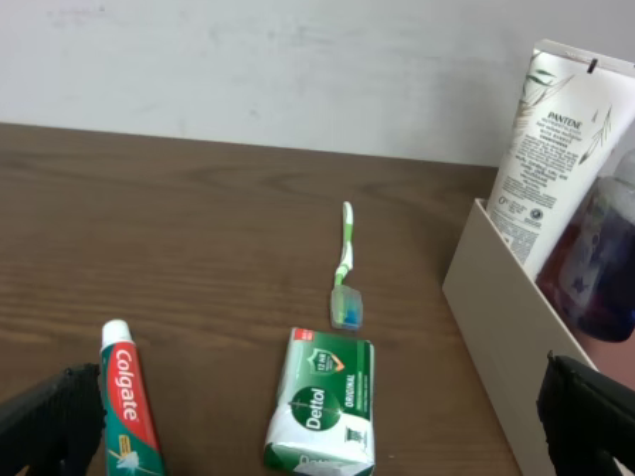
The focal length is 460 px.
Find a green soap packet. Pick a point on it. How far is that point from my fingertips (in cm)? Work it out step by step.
Where the fingertips would meet: at (308, 384), depth: about 9.5 cm
Green soap packet: at (319, 442), depth: about 23.7 cm
Forward = object depth - fingertip depth = 23.7 - 9.5 = 14.2 cm
Right of the fingertips: about 0.4 cm
Down from the fingertips: about 8.0 cm
Distance = sqrt(forward^2 + right^2 + down^2) = sqrt(14.2^2 + 0.4^2 + 8.0^2) = 16.3 cm
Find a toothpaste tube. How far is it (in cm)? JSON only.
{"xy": [131, 438], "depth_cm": 23.5}
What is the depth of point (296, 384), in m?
0.26
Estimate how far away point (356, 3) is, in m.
0.53
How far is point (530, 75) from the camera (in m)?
0.31
